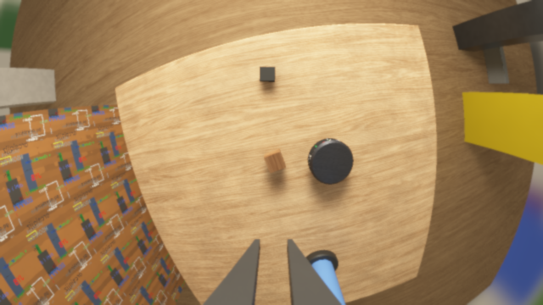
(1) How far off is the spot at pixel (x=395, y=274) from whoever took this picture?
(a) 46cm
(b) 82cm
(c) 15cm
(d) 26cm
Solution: (a)
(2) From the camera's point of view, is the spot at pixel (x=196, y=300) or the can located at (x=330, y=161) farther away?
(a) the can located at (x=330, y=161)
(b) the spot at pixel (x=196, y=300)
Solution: (b)
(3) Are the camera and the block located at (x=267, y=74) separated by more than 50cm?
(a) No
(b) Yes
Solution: (a)
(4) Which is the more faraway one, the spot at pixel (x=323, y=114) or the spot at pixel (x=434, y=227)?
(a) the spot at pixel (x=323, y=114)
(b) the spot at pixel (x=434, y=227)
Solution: (b)
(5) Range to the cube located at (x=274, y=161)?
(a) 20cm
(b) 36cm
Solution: (b)
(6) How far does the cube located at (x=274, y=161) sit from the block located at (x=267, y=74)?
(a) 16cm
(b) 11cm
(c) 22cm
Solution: (a)
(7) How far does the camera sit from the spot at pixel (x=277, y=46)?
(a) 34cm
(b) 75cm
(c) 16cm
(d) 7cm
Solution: (a)
